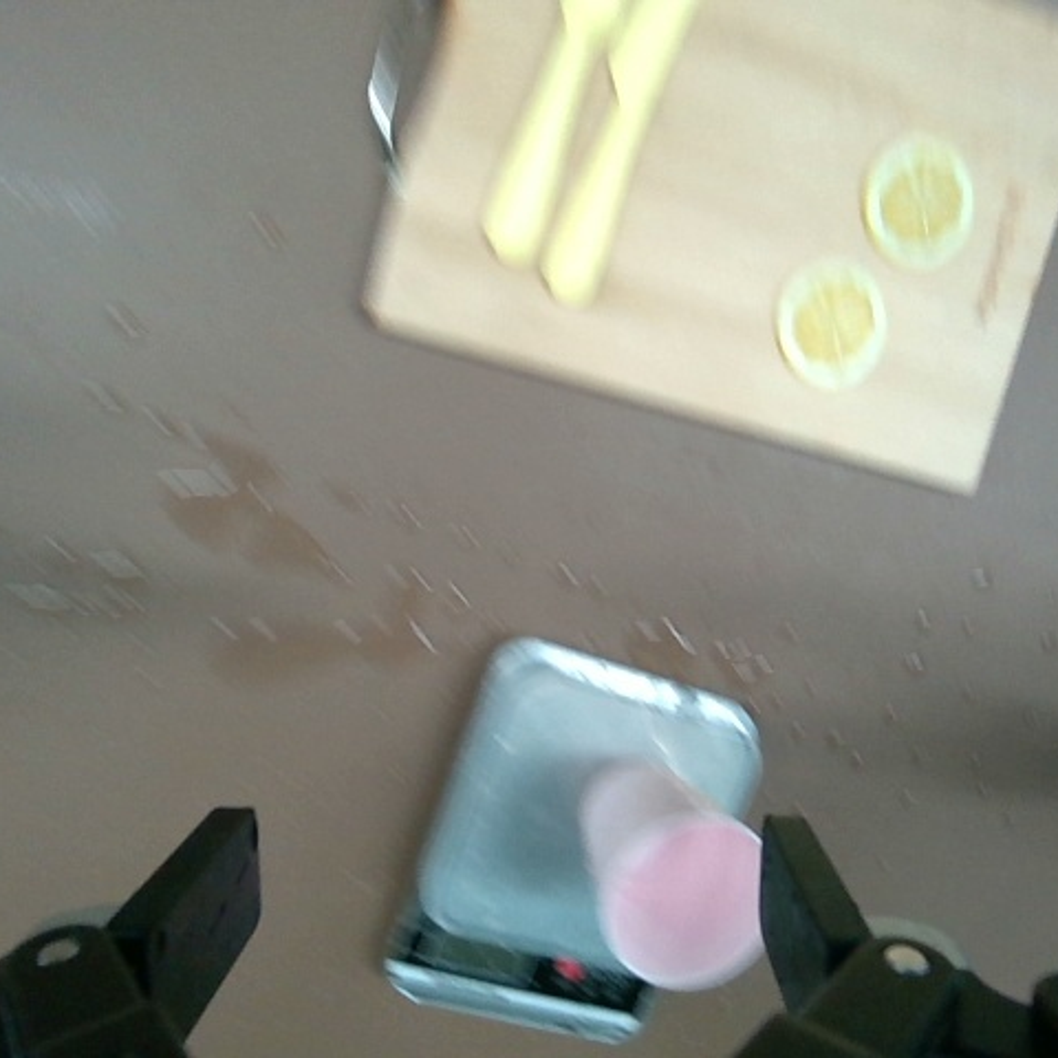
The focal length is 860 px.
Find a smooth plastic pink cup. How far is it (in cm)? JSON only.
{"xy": [673, 865], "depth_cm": 34.4}
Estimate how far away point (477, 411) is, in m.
0.427
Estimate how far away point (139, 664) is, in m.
0.420
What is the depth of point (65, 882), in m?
0.431
